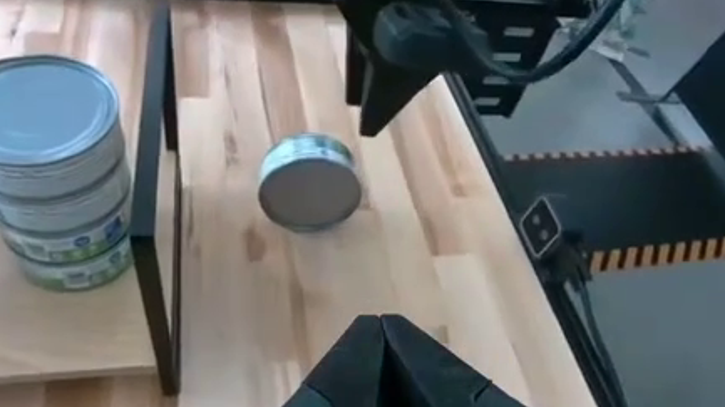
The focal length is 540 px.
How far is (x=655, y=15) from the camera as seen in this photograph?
9.081 feet

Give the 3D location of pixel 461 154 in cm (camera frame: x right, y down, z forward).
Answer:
(10.3, -5.0, 58.5)

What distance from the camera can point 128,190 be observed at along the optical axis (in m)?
0.331

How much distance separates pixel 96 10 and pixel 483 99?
576 mm

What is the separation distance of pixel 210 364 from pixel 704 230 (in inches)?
74.87

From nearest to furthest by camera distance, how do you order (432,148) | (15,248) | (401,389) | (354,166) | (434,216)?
(401,389) → (15,248) → (354,166) → (434,216) → (432,148)

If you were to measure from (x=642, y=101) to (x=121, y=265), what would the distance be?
7.952 ft

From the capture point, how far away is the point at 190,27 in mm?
652

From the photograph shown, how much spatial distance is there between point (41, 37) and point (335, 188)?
0.402 meters

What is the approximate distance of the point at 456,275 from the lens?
1.556 ft

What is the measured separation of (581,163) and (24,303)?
1907 millimetres

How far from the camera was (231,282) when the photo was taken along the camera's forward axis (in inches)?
16.78

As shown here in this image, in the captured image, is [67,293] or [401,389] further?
[67,293]

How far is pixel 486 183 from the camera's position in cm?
56.2

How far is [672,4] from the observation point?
288.1cm

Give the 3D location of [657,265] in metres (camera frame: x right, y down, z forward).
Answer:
(0.936, 0.200, 1.755)

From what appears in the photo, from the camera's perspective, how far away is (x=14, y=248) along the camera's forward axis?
1.031 ft

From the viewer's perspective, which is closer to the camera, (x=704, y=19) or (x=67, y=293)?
(x=67, y=293)

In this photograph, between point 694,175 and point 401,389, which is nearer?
point 401,389

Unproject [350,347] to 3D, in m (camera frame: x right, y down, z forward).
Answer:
(-0.002, 0.023, 0.086)

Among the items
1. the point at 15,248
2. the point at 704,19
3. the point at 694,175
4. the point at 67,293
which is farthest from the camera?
the point at 704,19

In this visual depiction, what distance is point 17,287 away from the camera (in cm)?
34.1

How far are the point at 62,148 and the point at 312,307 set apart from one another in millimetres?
219
